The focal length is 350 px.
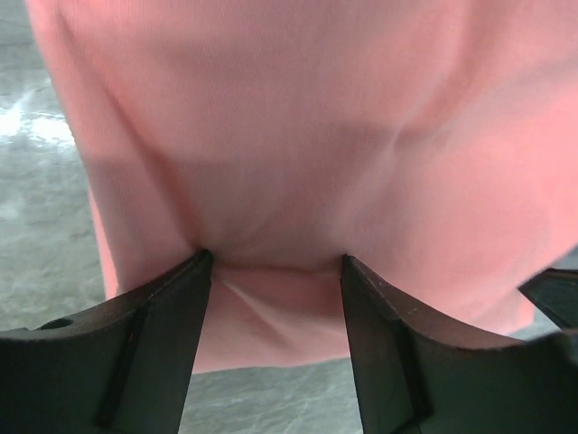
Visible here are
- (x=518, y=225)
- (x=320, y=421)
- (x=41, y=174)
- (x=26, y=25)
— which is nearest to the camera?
(x=26, y=25)

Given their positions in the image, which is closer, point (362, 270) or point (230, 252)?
point (362, 270)

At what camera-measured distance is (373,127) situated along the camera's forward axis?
4.82 inches

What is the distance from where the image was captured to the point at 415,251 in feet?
0.521

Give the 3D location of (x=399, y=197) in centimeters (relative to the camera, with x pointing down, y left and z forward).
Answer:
(-0.9, -4.5, 14.3)

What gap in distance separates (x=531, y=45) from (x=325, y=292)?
0.120 m

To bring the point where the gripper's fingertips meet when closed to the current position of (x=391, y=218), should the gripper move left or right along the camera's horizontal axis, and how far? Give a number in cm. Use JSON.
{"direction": "right", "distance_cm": 4.9}

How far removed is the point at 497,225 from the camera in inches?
6.46

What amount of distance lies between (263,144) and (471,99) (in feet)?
0.252

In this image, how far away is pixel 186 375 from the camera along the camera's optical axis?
0.120 m

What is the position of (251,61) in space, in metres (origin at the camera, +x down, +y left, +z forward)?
(-0.048, 0.011, 0.107)

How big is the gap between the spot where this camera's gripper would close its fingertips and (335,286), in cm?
3.1

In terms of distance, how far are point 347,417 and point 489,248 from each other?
183 millimetres

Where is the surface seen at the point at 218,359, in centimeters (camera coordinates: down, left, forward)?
(6.6, 3.3, 16.7)

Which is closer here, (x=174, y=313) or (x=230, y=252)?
(x=174, y=313)

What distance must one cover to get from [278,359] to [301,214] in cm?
8.3

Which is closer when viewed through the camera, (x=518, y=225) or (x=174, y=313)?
(x=174, y=313)

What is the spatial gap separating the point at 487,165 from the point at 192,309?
13.2 centimetres

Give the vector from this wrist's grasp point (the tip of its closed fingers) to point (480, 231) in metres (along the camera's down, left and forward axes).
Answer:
(-0.012, -0.096, 0.014)

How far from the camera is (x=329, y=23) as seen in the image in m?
0.105

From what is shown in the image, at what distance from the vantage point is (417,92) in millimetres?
121

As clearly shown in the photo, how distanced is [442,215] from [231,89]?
0.104m

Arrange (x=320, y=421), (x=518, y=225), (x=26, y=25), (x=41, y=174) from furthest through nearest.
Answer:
(x=320, y=421)
(x=518, y=225)
(x=41, y=174)
(x=26, y=25)

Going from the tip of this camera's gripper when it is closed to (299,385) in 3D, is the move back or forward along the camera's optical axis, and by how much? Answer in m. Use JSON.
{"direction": "forward", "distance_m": 0.085}

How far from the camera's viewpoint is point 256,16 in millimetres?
100

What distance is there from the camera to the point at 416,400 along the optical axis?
0.063 meters

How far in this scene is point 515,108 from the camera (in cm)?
13.5
